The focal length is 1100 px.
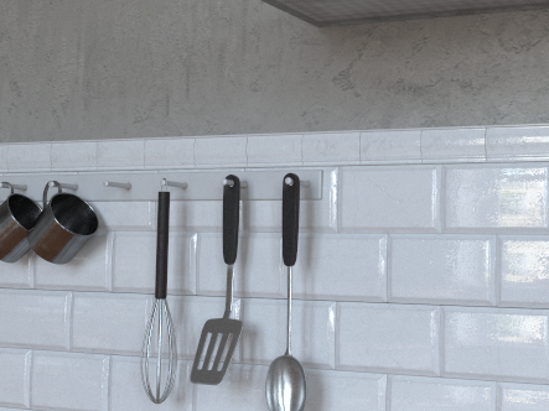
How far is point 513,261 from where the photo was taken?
1.78 meters

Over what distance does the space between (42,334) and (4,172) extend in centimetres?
35

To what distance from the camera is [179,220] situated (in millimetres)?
2082

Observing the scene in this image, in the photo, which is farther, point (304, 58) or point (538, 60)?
point (304, 58)

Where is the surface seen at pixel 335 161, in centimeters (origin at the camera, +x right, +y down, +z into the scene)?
(11, -8, 194)

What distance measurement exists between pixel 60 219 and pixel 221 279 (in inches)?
14.6

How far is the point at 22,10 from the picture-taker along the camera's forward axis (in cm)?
234

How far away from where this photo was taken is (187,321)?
6.75 feet

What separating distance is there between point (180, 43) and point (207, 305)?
519 mm

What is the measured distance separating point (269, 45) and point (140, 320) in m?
0.58

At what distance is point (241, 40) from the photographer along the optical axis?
209cm

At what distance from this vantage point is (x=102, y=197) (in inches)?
84.9

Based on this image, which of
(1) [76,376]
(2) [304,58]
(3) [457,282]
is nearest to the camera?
(3) [457,282]

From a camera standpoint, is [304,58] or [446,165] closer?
[446,165]

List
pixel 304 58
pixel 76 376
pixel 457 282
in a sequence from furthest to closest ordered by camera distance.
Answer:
pixel 76 376 > pixel 304 58 > pixel 457 282

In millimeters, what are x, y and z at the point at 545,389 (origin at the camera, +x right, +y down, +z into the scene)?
(432, 292, 1754)

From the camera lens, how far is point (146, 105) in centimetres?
218

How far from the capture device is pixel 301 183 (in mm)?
1923

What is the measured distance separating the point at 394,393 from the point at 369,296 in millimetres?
168

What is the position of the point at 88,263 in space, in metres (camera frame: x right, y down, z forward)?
(-0.37, 0.11, 2.17)

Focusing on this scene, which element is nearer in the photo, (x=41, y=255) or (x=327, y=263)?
(x=327, y=263)

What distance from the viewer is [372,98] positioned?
1.96m

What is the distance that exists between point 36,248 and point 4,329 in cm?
26
